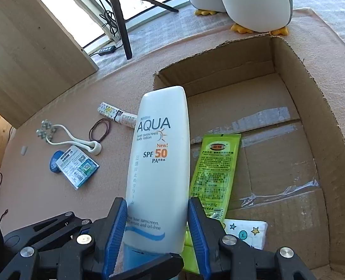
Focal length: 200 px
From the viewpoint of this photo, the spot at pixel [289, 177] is 176mm away.
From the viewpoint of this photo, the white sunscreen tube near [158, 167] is 118mm away.
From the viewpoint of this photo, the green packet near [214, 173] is 190mm away.
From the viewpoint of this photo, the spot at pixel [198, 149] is 239mm away.
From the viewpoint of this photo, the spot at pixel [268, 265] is 62mm away.
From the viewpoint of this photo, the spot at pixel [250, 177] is 196mm away.
